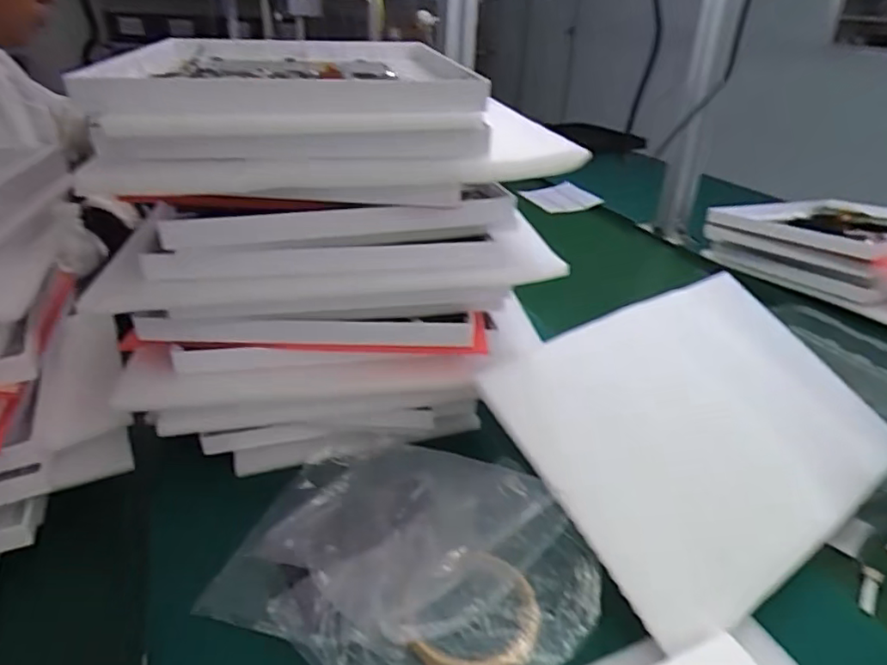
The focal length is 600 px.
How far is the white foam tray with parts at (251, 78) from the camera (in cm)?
49.1
